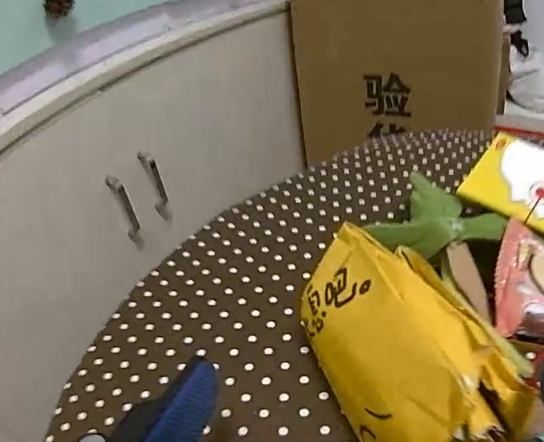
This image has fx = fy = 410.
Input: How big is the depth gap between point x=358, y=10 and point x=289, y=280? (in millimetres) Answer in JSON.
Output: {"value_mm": 525}
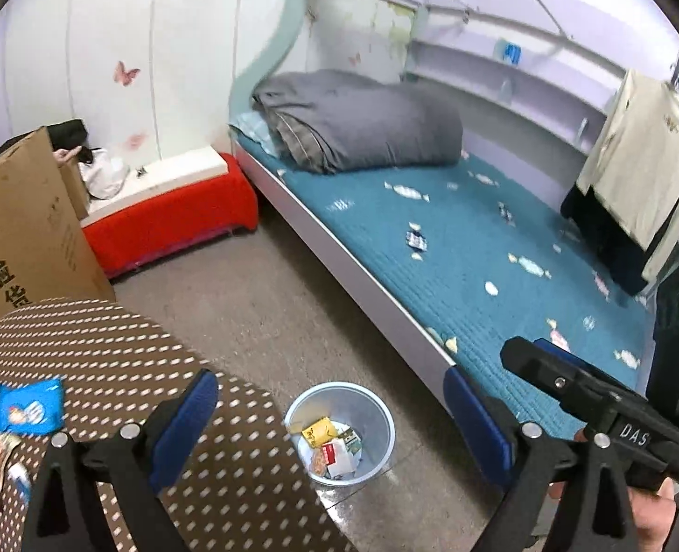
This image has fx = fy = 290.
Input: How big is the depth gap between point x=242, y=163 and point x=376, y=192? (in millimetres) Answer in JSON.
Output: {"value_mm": 321}
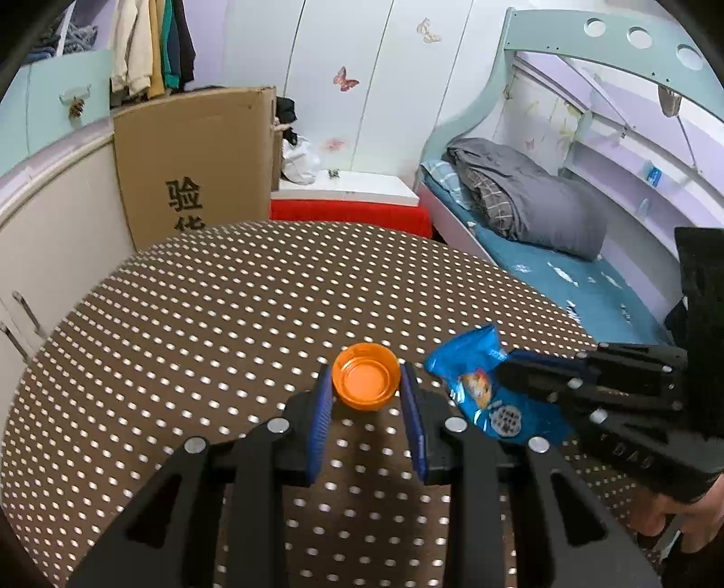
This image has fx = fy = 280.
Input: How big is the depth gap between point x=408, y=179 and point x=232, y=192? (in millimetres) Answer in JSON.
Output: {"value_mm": 823}
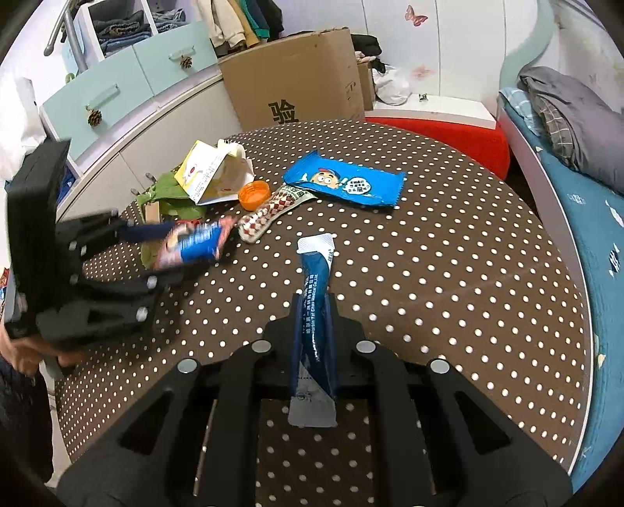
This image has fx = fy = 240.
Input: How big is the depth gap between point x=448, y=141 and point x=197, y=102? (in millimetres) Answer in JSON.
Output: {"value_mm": 282}
